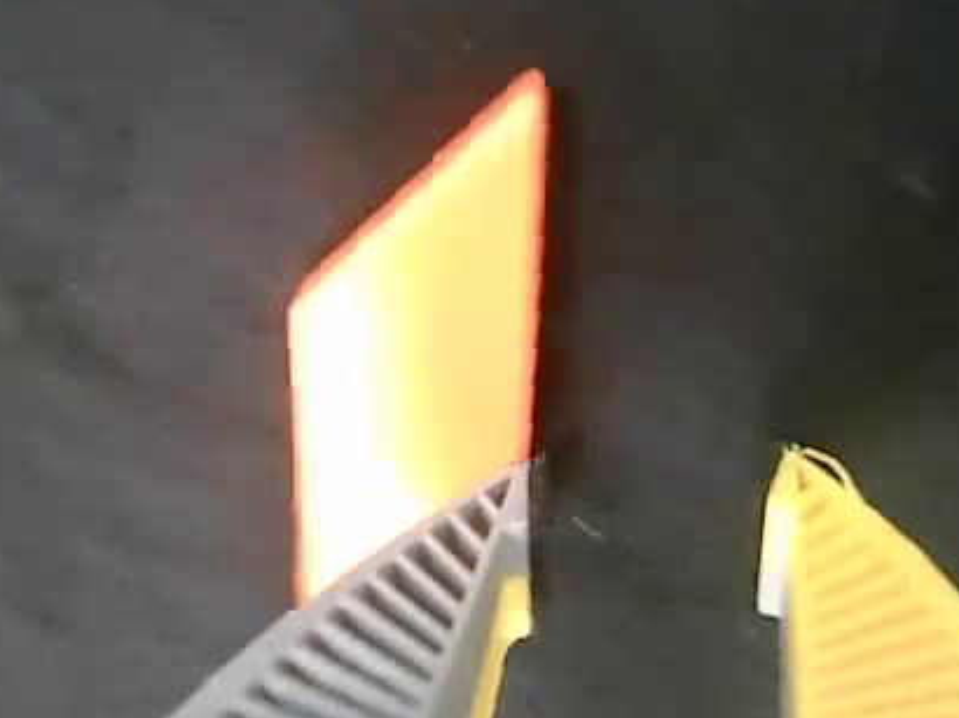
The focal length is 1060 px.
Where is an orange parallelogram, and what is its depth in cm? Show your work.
Location: (422, 337)
Edge pixels: (287, 327), (540, 340)
Apparent size = sqrt((540 - 287)^2 + (340 - 327)^2) = 253 px
Actual size: about 3.0 cm
Depth = focal length * actual size / apparent size = 1060 * 3.0 / 253 = 12.6 cm
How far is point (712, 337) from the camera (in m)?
0.131
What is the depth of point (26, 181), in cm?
11.8
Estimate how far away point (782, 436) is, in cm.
13.8
